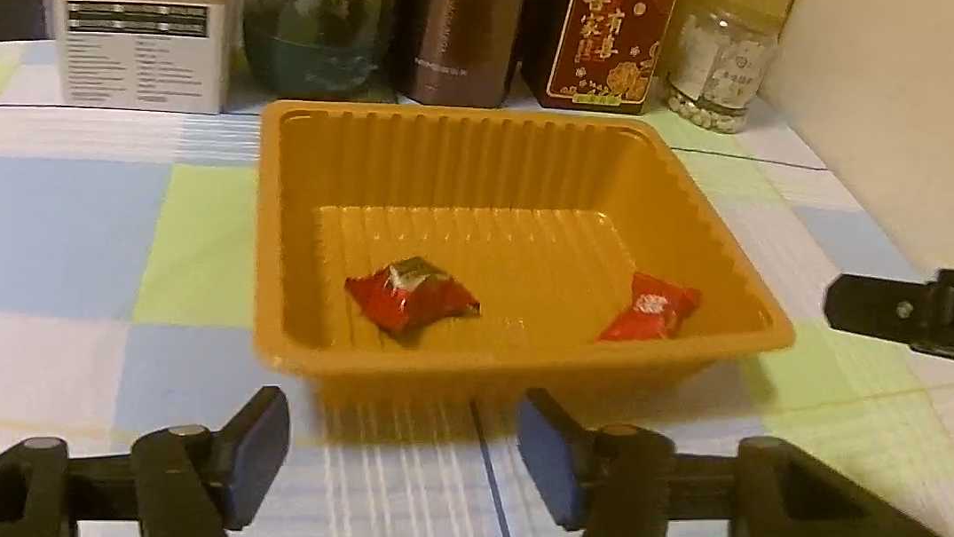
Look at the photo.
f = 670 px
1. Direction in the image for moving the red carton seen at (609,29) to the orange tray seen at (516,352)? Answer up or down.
down
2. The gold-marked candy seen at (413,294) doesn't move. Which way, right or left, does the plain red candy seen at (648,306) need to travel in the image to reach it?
left
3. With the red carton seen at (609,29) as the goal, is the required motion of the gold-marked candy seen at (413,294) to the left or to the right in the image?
right
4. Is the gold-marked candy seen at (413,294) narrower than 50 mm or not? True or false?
True
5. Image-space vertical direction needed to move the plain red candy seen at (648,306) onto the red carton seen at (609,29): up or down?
up
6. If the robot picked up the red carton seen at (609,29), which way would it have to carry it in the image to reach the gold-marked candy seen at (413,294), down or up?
down
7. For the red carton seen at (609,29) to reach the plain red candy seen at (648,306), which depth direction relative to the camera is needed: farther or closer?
closer
